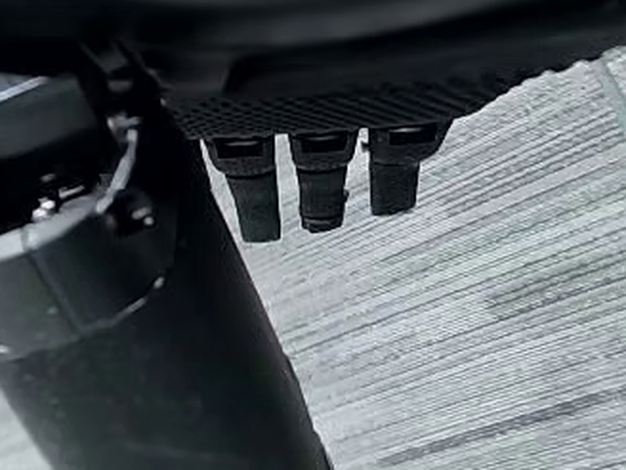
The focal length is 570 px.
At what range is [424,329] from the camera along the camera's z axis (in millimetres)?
585

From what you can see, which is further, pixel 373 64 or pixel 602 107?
pixel 602 107

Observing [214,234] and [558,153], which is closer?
[214,234]

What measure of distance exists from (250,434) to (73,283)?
3.2 cm

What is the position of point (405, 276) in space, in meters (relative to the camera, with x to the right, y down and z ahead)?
(0.094, 0.043, 0.605)

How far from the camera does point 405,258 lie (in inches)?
23.97

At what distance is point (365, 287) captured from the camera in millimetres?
622

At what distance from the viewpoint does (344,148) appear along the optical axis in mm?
126

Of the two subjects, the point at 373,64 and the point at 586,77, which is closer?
the point at 373,64

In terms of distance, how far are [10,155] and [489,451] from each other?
56.1cm

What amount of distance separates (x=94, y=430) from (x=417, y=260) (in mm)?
551

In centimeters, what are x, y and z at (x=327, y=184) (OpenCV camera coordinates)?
(0.3, -1.3, 15.2)

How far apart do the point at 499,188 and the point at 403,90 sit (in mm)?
542

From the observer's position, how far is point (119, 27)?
54 millimetres

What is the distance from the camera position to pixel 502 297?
564mm

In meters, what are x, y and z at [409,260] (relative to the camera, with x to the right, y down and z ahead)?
(0.097, 0.027, 0.606)

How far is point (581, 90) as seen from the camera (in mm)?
588

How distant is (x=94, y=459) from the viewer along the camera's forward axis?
0.228 ft

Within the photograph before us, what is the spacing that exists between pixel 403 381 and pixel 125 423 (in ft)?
1.780

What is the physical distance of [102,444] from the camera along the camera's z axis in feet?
0.224
